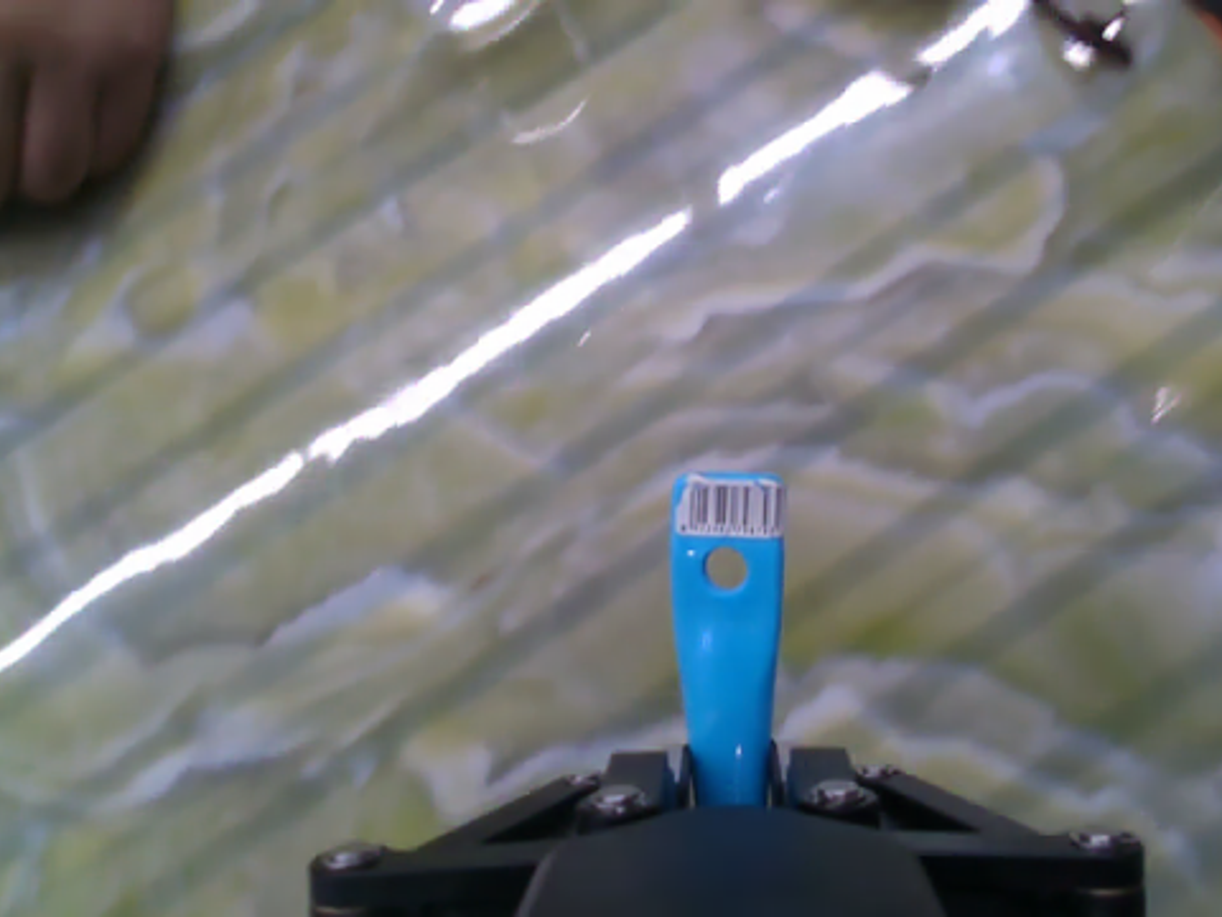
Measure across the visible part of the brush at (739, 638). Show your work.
True size: about 1.5 cm
Endpoints: (675, 637), (779, 640)
Size in pixels = sqrt((779 - 675)^2 + (640 - 637)^2) = 104 px
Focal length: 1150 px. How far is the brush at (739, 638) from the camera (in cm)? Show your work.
Distance from the camera = focal length * true size / size in pixels = 1150 * 1.5 / 104 = 16.6 cm
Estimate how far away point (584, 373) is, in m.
0.377
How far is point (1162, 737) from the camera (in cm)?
33.3
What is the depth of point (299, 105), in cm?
41.1
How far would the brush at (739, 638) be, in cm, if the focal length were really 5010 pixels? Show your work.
Distance from the camera = focal length * true size / size in pixels = 5010 * 1.5 / 104 = 72.3 cm
